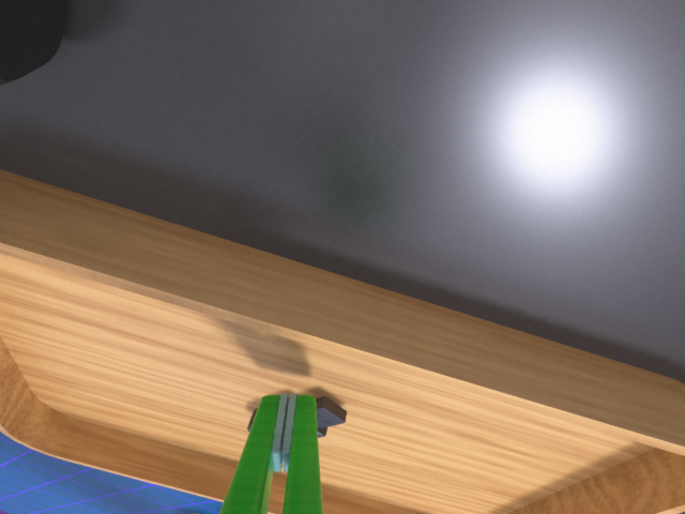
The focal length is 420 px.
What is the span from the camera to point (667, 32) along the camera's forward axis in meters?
0.063

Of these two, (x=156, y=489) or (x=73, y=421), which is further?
(x=156, y=489)

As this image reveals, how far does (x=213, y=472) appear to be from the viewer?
0.208 metres

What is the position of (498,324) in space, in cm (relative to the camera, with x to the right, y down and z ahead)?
(4.2, 1.8, 11.3)

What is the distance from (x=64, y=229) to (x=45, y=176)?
17mm

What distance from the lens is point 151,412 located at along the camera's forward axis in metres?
0.187

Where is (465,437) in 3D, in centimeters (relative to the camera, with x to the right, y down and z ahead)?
(4.5, 6.6, 15.5)

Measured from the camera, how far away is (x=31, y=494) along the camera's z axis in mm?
364

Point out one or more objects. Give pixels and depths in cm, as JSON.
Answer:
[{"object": "tray", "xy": [214, 373], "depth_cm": 15.2}]

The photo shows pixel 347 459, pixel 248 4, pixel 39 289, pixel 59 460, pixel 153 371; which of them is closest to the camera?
pixel 248 4

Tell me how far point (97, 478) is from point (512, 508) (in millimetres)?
269

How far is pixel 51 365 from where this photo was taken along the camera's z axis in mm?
170

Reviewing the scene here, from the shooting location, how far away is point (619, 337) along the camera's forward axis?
11.0 cm

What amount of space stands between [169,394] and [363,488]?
10.8 centimetres

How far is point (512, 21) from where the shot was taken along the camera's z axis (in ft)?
0.213

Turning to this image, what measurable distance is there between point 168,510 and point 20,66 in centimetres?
34.9

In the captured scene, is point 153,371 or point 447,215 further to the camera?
point 153,371

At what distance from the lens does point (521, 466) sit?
16.4cm
